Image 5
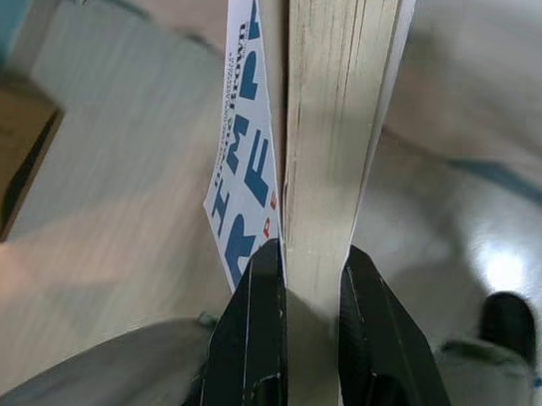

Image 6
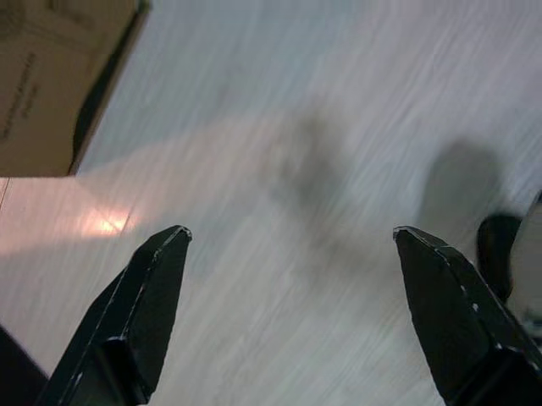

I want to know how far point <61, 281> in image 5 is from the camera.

39 inches, roughly.

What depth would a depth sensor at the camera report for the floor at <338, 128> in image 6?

That's 22 inches.

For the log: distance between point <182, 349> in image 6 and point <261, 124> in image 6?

Looks like 18 inches.

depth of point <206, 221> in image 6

25 inches or so.

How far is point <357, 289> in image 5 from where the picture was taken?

About 3 inches.

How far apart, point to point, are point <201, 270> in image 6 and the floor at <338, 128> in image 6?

Around 14 inches.

